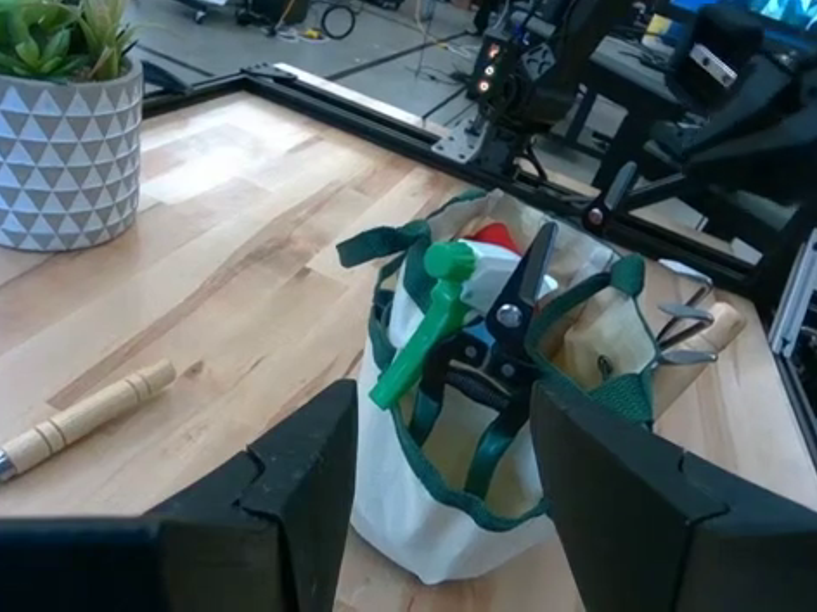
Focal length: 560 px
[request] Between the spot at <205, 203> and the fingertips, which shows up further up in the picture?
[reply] The spot at <205, 203>
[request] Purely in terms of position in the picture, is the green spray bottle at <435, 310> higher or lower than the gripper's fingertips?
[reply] Higher
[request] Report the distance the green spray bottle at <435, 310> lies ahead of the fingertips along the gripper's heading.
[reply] Around 112 millimetres
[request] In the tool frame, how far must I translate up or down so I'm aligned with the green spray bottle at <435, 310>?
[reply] Down: 22 millimetres
